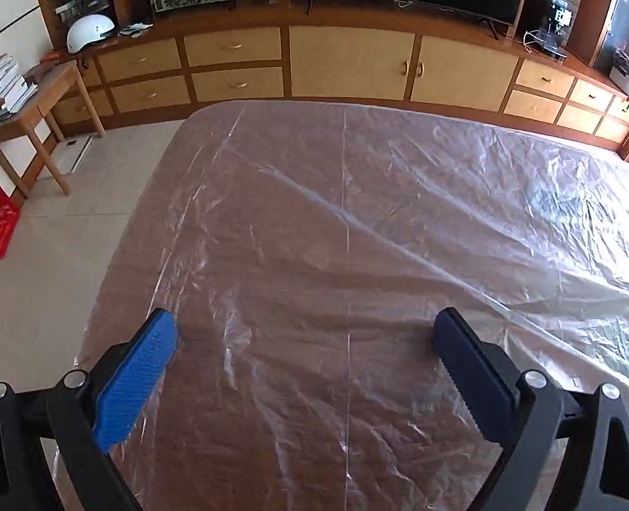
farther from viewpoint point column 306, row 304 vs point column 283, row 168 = point column 283, row 168
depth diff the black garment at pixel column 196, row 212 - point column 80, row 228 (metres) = not in the image
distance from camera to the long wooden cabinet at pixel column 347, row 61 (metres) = 1.185
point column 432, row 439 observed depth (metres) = 0.091
